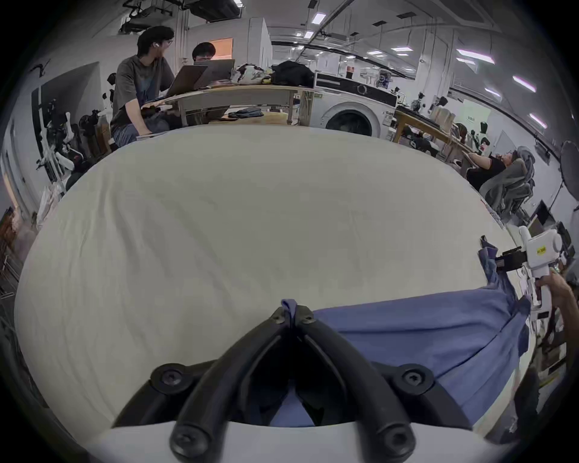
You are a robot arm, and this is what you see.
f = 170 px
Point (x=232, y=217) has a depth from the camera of 24.0 cm.
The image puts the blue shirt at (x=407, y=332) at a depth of 12.4 cm.
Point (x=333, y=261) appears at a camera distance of 20.9 cm.
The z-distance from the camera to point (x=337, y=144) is 53.7 cm.
